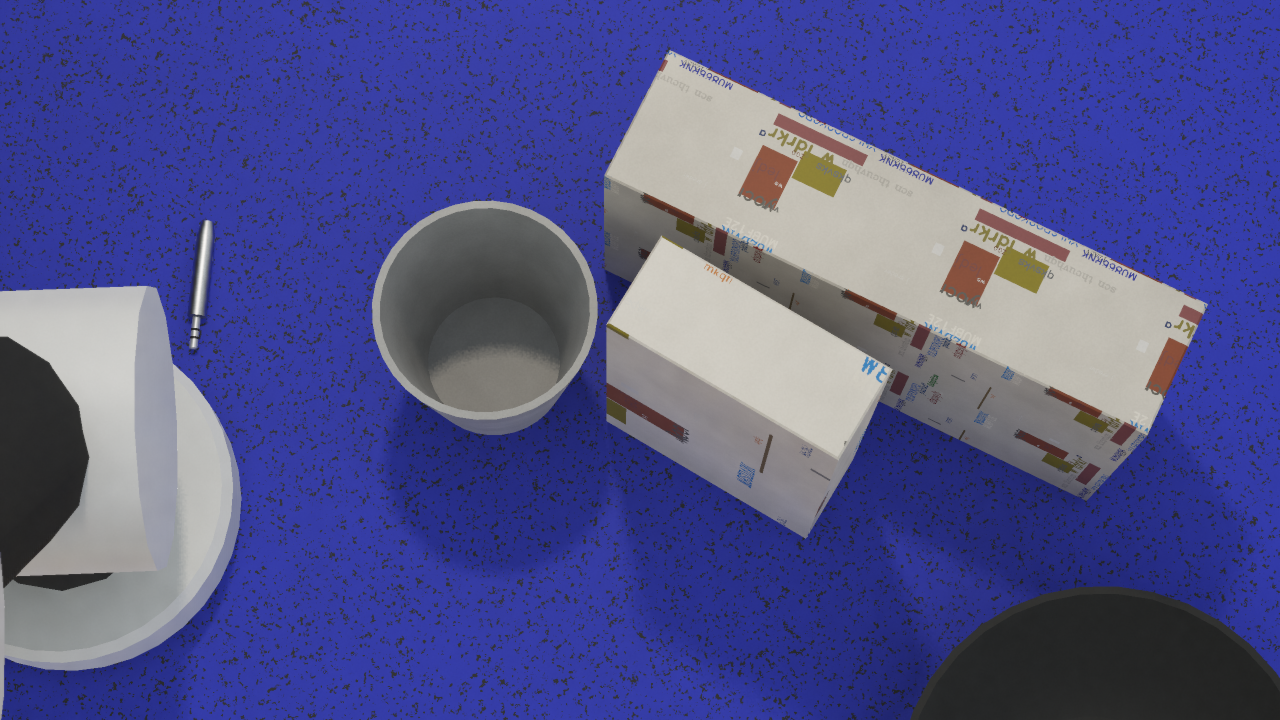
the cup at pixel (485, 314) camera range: 1.22 m
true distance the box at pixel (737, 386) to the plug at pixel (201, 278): 0.29 m
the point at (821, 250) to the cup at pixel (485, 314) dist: 0.19 m
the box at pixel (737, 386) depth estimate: 1.04 m
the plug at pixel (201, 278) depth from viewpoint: 1.22 m
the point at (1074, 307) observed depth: 1.08 m
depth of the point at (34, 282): 1.22 m
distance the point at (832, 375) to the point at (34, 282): 0.37 m
